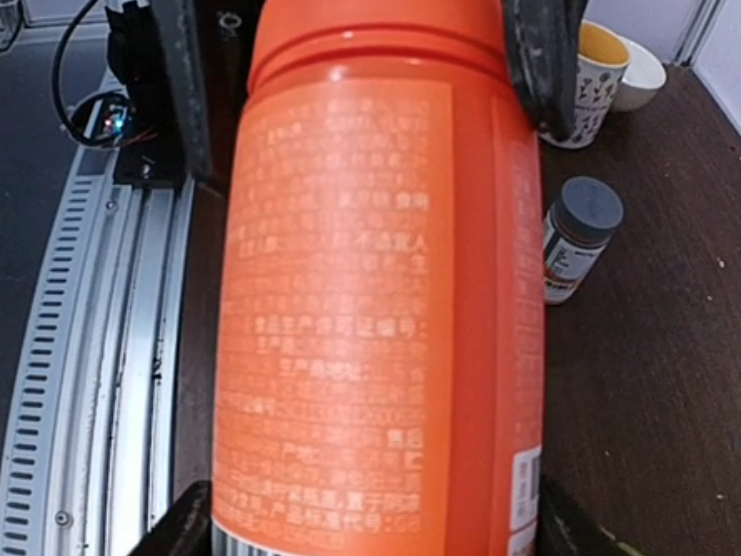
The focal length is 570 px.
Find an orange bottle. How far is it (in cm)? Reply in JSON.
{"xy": [378, 413], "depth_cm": 6.2}
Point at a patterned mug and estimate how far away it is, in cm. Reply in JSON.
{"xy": [605, 52], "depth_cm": 55.4}
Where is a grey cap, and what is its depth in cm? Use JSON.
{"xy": [590, 210], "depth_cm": 38.9}
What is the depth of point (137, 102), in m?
0.505
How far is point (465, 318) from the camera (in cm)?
6.7
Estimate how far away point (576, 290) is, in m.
0.473
